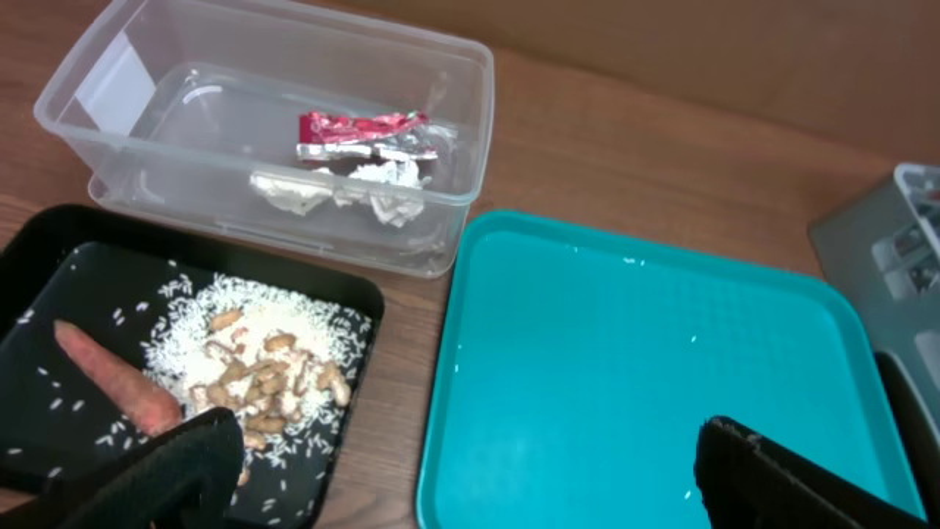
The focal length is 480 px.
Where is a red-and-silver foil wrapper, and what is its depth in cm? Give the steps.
Location: (389, 137)
Edges: (300, 136), (429, 136)
Apparent size = 429 - 300 = 129 px
Actual size ~ 12.4 cm
Distance = focal length * actual size / apparent size = 480 * 12.4 / 129 = 46.1 cm
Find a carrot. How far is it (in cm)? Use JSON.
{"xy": [144, 401], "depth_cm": 30.8}
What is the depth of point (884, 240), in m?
0.465
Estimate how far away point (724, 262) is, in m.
0.481
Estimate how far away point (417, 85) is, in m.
0.473
